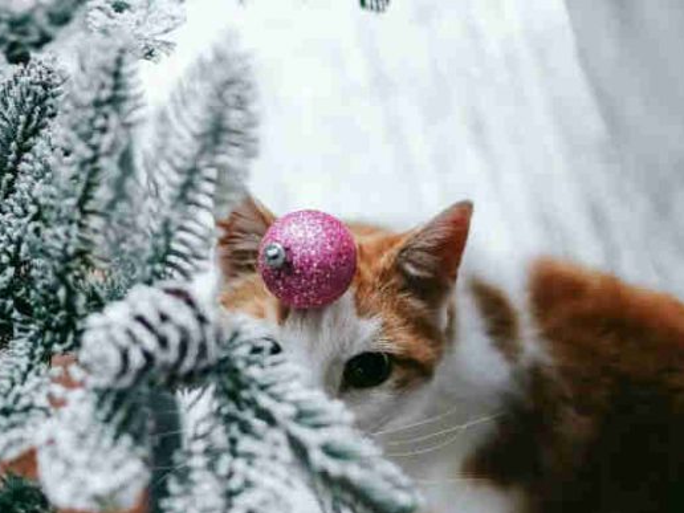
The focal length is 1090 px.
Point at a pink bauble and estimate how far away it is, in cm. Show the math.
Pixel: (308, 259)
Opposite edges: (257, 267), (355, 252)
Span in the image = √((355 - 257)² + (267 - 252)²) = 99 px
True span ≈ 4.5 cm
Distance = focal length × true span / span in the image = 1090 × 4.5 / 99 = 49.5 cm
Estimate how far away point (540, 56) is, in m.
0.722
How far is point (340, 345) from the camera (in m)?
0.603
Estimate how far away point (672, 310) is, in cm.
70.8
